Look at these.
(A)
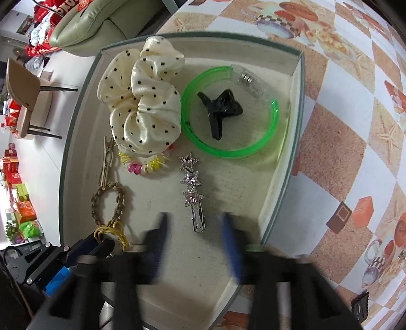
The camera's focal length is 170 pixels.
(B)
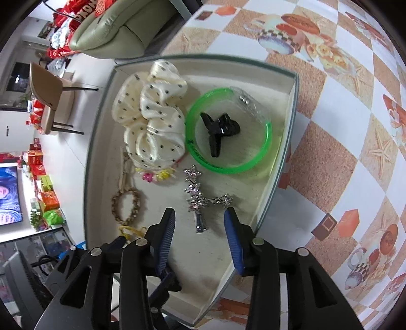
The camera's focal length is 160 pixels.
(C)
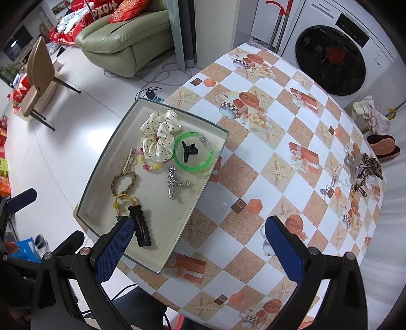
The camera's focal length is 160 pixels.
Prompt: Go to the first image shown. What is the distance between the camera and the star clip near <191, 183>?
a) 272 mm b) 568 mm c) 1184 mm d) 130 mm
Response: d

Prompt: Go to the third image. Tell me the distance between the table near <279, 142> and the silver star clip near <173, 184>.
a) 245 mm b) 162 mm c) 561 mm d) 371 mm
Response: a

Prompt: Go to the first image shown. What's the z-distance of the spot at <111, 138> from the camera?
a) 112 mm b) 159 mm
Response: b

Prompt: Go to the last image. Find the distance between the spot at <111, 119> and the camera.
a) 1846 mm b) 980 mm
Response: b

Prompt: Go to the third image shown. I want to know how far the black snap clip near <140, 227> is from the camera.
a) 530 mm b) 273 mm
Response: b

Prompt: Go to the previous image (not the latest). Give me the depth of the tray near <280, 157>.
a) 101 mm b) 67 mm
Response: a

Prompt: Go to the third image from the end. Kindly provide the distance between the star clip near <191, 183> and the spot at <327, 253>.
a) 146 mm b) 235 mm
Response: a

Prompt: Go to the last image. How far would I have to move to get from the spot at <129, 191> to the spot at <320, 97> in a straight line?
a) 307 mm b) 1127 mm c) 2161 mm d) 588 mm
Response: d

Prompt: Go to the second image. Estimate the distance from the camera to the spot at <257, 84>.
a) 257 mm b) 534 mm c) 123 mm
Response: c

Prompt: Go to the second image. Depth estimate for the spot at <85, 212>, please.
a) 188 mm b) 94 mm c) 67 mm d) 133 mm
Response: a

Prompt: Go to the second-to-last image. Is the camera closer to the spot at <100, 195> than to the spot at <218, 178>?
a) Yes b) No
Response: b

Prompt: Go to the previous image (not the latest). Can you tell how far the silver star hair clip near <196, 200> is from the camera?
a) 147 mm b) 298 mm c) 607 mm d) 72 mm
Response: a

